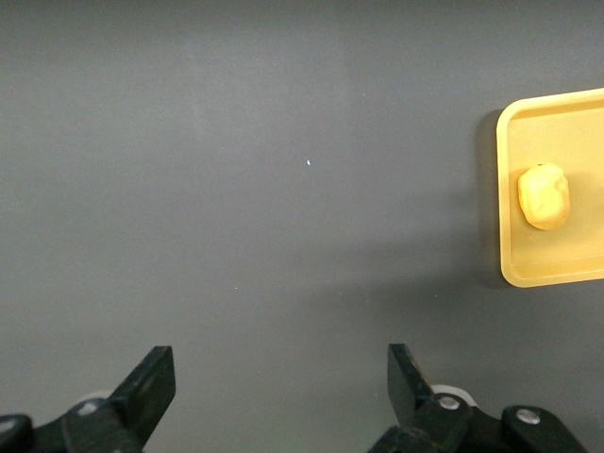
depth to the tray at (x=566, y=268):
0.53 m
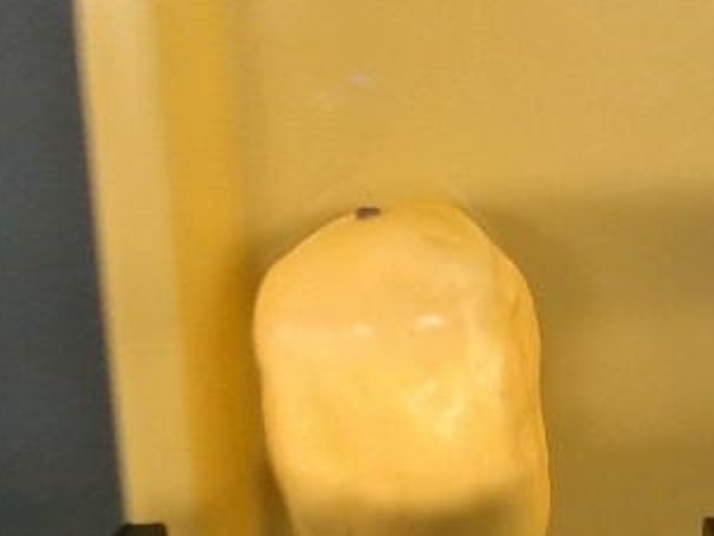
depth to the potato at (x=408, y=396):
0.17 m
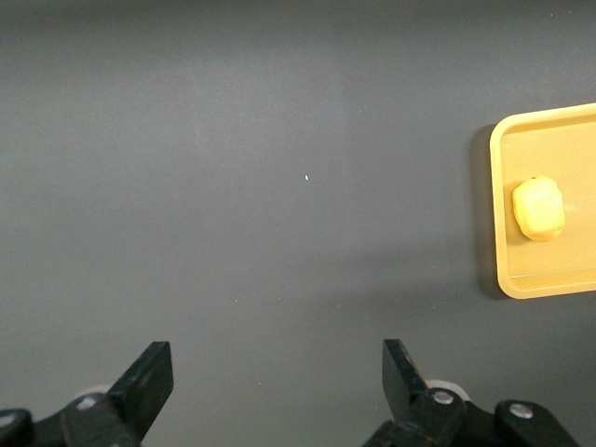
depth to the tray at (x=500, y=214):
0.51 m
